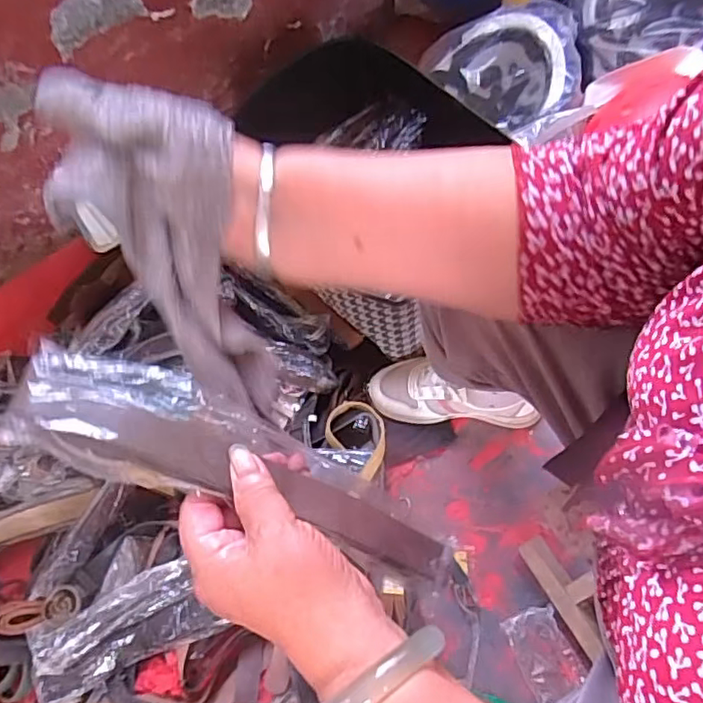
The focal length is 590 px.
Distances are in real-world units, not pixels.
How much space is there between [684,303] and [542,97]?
775 mm

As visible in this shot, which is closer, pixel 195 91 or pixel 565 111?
pixel 565 111

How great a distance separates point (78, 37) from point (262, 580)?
892 millimetres

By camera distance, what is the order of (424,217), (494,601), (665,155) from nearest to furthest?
1. (665,155)
2. (424,217)
3. (494,601)

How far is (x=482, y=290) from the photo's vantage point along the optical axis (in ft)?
1.149

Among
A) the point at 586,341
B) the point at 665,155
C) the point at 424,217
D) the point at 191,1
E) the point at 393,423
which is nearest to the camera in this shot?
the point at 665,155

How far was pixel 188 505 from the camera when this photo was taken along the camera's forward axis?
0.992 ft

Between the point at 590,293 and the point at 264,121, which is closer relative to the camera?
the point at 590,293

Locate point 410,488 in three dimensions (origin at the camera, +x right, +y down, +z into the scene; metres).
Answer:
(0.085, 0.194, 0.811)

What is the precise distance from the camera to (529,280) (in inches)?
13.51

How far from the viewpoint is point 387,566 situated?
0.337 metres

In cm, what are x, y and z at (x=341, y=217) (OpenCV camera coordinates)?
(-0.4, -7.1, 33.0)

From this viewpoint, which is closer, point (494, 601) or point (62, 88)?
point (62, 88)

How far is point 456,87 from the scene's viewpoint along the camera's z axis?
3.233 ft

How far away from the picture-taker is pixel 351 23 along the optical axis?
112.6 cm

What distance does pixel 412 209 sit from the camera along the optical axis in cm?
33.3

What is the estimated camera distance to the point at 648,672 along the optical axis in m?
0.243

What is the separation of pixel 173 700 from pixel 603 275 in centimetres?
69.4

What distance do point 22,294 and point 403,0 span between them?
82.5cm

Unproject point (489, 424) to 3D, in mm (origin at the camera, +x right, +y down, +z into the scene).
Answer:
(203, 109, 841)

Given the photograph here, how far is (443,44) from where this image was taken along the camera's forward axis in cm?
96.6

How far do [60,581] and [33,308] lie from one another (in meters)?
0.478

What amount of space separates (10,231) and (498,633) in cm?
98.3
